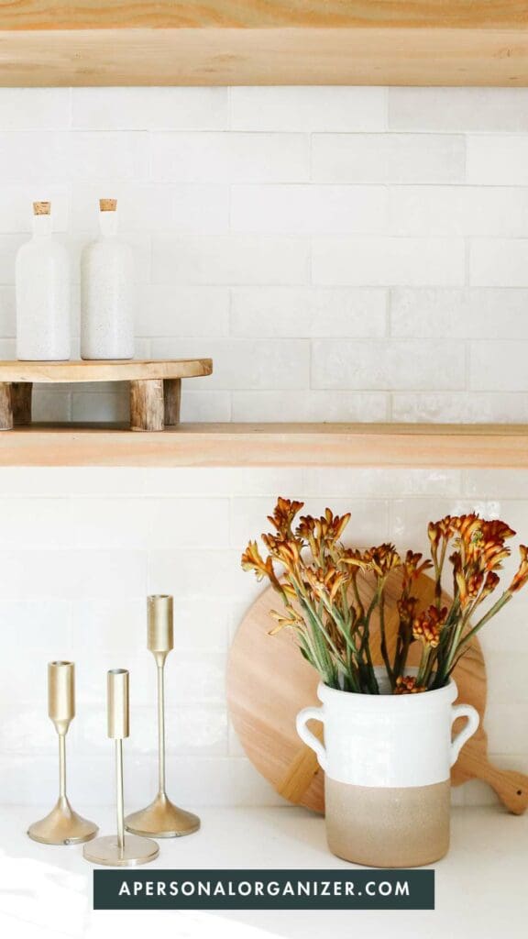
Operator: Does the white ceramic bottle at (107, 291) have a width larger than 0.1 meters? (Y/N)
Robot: N
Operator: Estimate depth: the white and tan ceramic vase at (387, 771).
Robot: 1.75 meters
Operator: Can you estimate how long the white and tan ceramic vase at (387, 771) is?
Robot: 0.21 meters
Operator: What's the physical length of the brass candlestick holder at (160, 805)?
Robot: 0.28 meters
